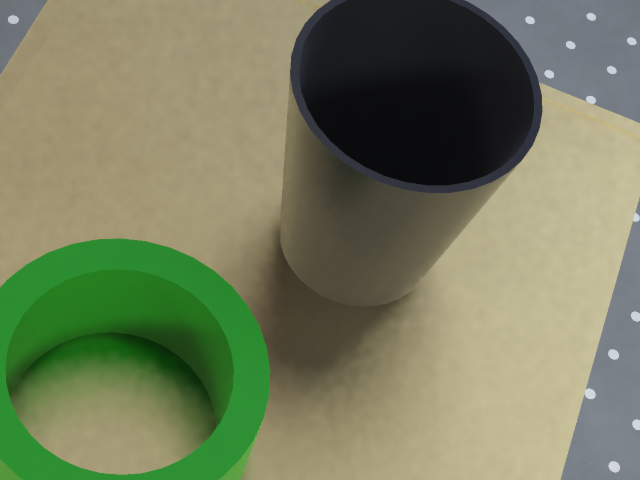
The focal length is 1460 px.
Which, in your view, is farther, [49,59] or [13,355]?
[49,59]

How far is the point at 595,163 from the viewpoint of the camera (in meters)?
0.64

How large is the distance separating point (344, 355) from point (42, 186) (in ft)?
0.45

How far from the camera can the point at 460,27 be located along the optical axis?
534mm

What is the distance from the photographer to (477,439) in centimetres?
55.5

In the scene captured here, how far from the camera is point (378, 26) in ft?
1.76

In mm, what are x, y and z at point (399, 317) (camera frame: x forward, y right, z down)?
(577, 31, 31)

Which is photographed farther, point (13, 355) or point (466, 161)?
point (466, 161)

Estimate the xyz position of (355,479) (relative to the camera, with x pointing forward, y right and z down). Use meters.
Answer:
(0.538, 0.013, 0.088)

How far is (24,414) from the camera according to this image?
52.7 cm

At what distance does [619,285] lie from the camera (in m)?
1.30

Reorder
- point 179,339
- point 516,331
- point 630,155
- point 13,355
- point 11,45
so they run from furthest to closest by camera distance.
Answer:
point 11,45, point 630,155, point 516,331, point 179,339, point 13,355

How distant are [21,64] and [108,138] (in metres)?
0.06

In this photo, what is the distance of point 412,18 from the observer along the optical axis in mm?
536

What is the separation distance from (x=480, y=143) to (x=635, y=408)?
2.431 ft

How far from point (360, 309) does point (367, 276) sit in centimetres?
3.0

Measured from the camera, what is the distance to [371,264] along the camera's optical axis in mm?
538
